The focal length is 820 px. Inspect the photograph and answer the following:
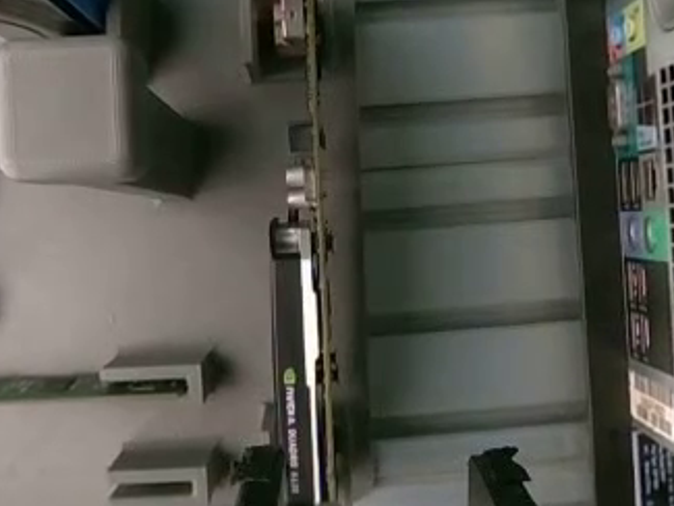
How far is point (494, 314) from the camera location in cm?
31.3

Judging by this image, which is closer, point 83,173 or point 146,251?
point 83,173

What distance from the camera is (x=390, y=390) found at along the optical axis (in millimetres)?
314

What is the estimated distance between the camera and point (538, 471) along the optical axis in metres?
0.315

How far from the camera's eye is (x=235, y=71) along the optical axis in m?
0.303

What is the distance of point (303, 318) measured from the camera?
0.757 feet

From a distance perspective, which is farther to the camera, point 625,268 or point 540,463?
point 540,463

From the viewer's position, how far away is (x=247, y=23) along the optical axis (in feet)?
0.872

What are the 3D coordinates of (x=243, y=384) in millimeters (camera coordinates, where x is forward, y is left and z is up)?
(309, 35, -49)

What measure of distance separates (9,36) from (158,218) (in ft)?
0.290

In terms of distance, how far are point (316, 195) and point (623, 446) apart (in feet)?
0.517

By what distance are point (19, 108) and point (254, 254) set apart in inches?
5.91

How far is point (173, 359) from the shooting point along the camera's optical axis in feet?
0.963

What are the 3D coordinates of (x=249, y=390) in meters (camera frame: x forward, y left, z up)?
(0.309, 0.033, -0.052)

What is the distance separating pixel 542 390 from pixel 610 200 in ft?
0.253

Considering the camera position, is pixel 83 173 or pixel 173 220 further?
pixel 173 220

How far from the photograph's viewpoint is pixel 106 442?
30.9 cm

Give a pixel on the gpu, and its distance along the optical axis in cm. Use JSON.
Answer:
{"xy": [318, 285], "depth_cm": 23.0}
